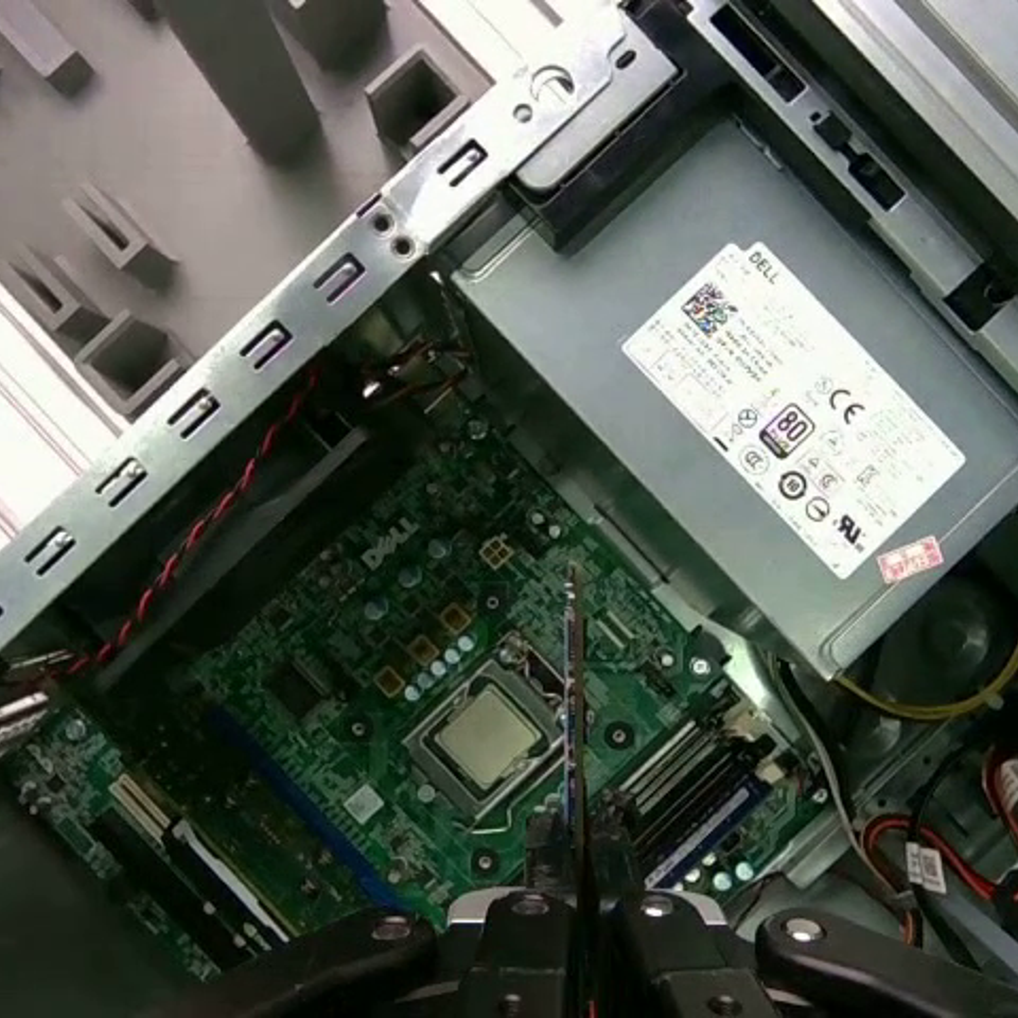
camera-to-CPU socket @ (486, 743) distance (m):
0.34
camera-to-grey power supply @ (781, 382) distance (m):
0.20
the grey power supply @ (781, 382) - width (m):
0.08
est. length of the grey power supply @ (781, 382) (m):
0.12
